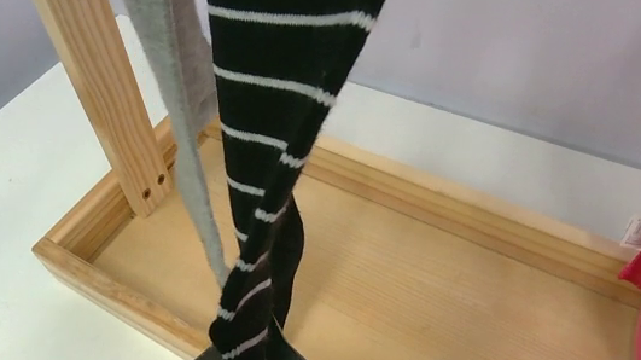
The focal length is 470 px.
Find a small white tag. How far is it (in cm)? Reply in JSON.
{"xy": [634, 238], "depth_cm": 31.9}
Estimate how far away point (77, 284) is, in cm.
39.2
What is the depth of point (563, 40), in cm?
43.5
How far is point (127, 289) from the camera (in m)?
0.370
